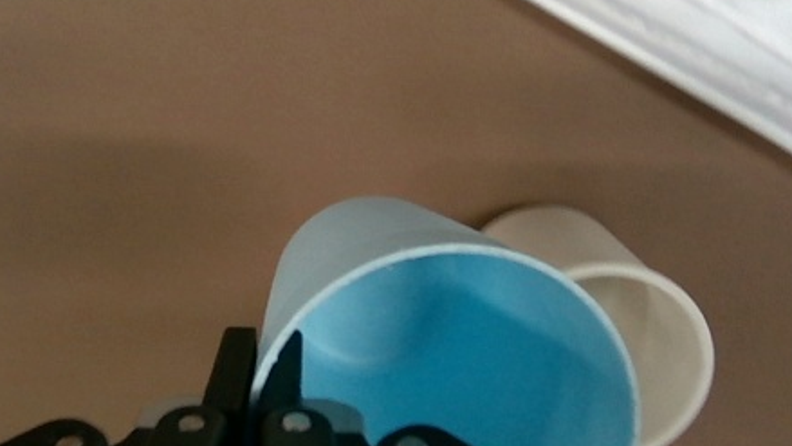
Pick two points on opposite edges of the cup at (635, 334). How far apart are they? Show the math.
True size ~ 11.1 cm
Edges: (548, 207), (694, 419)
Size in pixels = sqrt((694 - 548)**2 + (419 - 207)**2) = 257 px
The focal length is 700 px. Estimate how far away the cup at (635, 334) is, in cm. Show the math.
Distance = focal length * true size / size in pixels = 700 * 11.1 / 257 = 30.2 cm
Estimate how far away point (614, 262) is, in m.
0.287
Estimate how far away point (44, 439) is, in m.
0.110
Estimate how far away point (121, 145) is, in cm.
35.9
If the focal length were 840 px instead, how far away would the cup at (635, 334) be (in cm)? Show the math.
Distance = focal length * true size / size in pixels = 840 * 11.1 / 257 = 36.3 cm
